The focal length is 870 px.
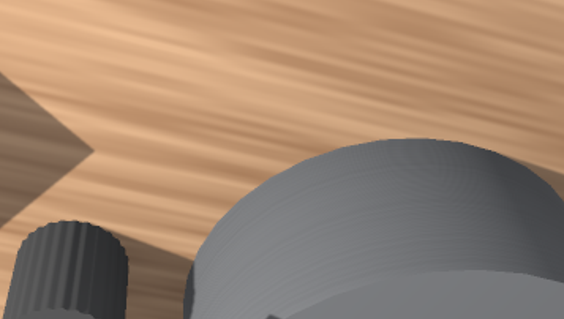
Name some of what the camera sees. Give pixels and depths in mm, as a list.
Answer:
- cap [65, 308]: 192 mm

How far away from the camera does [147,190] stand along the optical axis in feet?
0.70

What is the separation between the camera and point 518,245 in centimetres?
18.4

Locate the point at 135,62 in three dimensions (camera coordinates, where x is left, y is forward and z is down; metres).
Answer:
(0.033, 0.194, -0.022)

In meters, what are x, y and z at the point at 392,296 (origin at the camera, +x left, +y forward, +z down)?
(-0.022, 0.176, 0.028)

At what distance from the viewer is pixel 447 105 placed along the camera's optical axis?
0.685 ft

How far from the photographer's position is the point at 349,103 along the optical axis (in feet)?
0.68

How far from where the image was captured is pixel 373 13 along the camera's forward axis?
19.3 cm

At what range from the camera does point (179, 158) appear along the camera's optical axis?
0.688 ft

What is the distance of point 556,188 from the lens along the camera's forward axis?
0.23 m

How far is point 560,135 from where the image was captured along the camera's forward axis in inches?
8.55
